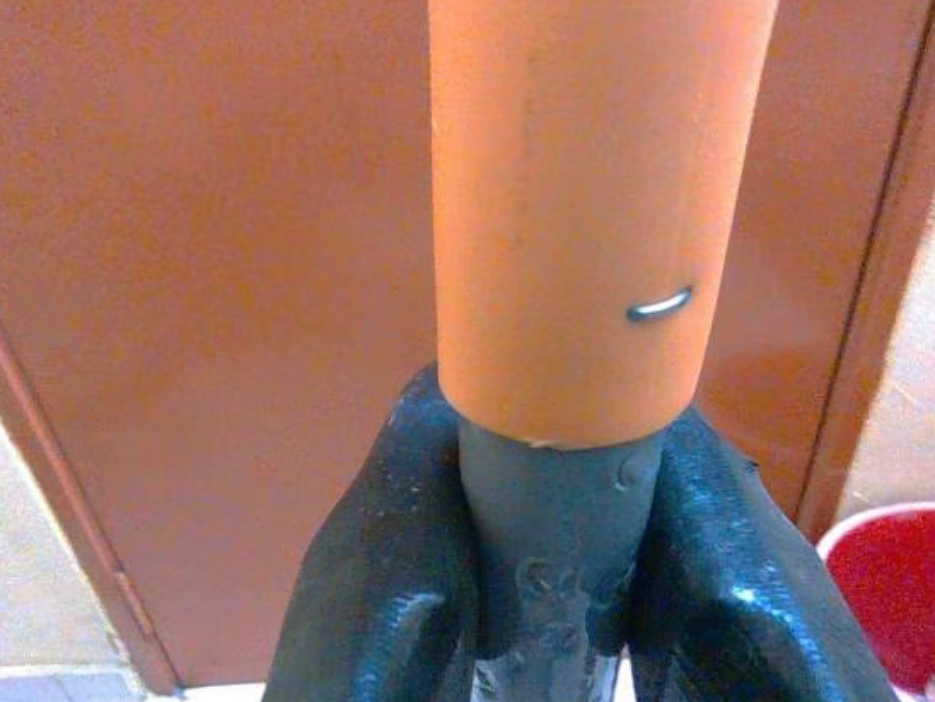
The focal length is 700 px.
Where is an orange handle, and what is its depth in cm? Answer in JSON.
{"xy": [596, 79], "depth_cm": 5.0}
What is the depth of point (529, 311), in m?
0.054
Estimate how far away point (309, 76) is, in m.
0.504
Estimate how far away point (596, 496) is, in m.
0.062
